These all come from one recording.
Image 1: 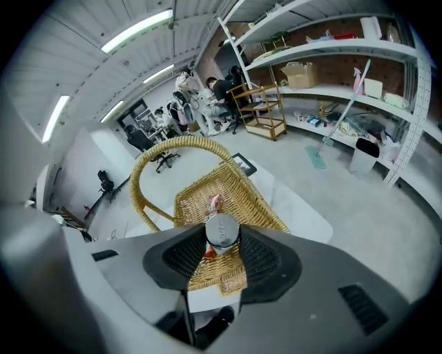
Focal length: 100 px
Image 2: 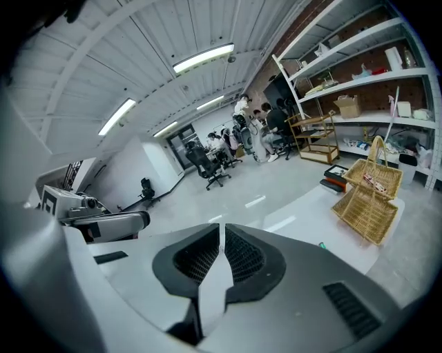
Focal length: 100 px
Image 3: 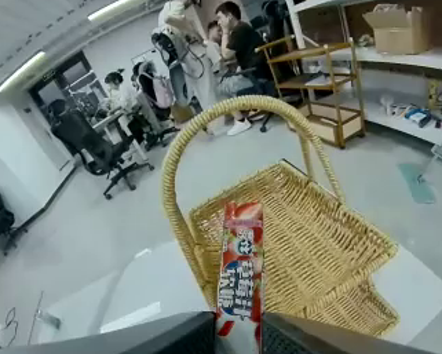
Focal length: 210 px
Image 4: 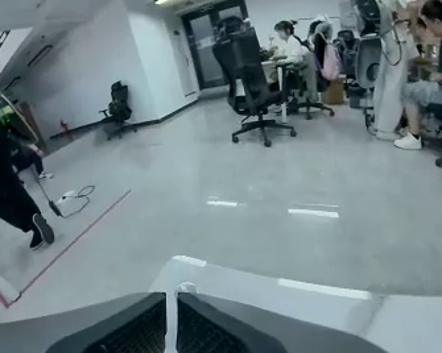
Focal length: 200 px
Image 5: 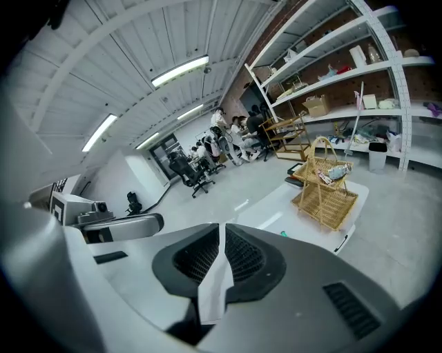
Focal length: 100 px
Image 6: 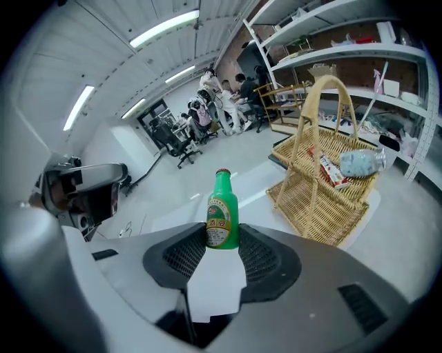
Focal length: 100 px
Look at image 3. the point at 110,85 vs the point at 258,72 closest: The point at 258,72.
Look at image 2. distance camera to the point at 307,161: 1.53 m.
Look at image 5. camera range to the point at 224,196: 1.83 m.
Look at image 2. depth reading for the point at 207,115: 4.77 m.
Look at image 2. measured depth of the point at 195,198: 2.40 m.
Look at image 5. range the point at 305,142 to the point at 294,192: 1.54 m.
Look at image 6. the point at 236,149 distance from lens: 1.79 m.
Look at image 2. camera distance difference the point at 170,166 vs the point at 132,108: 2.91 m.
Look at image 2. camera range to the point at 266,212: 1.09 m.
